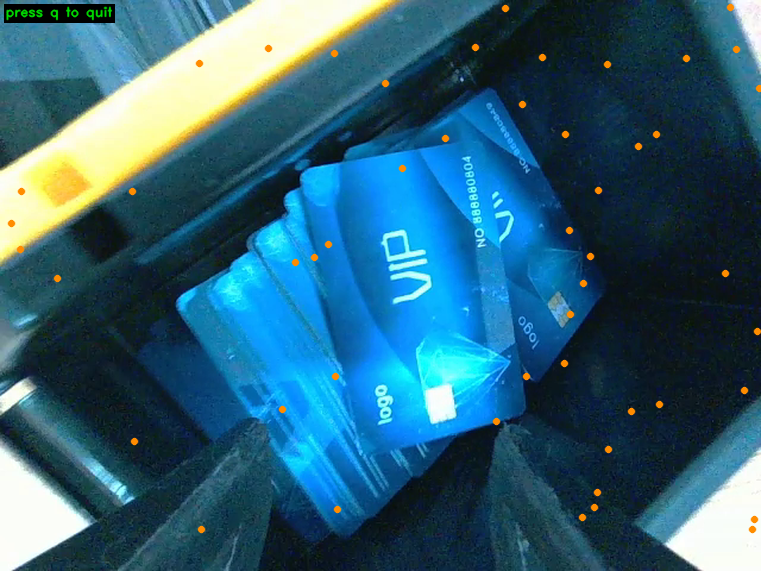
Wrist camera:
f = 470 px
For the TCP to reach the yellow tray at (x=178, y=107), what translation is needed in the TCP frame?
Getting the fingertips onto the yellow tray at (x=178, y=107) requires moving 32 millimetres left, 64 millimetres up and 4 millimetres forward.
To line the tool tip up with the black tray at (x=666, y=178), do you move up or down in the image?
The gripper, to aim squarely at the black tray at (x=666, y=178), must move in the image up.
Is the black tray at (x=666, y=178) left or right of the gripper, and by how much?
In the left-right direction, the black tray at (x=666, y=178) is displaced from the claw by 76 millimetres right.
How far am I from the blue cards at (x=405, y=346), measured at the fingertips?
The blue cards at (x=405, y=346) is located 44 millimetres from the end effector's fingertips.
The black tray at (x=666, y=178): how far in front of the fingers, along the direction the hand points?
Along where the gripper points, the separation between its tips and the black tray at (x=666, y=178) is 57 millimetres.
